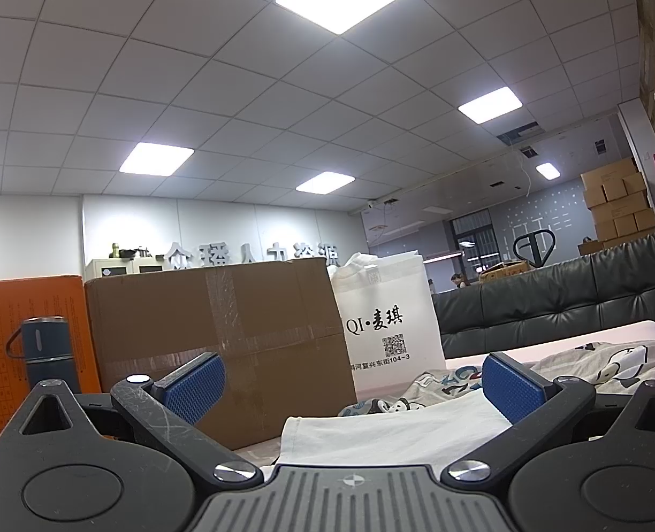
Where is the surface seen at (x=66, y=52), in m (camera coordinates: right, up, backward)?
(-1.549, 1.222, -1.707)

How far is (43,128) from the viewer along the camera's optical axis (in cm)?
229.1

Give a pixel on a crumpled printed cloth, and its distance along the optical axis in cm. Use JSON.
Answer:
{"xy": [616, 370], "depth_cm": 31.3}

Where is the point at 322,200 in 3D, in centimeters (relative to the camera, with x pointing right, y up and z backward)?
(-6.7, 90.8, -547.7)

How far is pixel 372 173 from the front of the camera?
4910 mm

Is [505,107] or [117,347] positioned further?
[505,107]

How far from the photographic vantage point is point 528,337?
59.46 inches

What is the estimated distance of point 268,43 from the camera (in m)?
2.218

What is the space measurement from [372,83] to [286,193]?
92.24 inches

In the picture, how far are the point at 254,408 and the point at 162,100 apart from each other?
2.635 m

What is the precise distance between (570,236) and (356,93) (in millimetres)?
3868

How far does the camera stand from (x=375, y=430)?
394mm

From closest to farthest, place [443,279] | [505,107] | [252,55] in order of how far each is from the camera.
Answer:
1. [252,55]
2. [505,107]
3. [443,279]

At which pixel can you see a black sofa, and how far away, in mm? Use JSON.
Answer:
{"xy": [606, 290], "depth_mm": 1292}

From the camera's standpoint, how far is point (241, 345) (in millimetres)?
579

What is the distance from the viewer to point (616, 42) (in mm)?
2390

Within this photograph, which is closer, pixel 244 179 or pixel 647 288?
pixel 647 288

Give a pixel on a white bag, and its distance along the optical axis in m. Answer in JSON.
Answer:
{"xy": [391, 316], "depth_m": 0.774}

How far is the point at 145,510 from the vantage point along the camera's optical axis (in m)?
0.047

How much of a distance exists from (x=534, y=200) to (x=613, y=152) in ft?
4.831
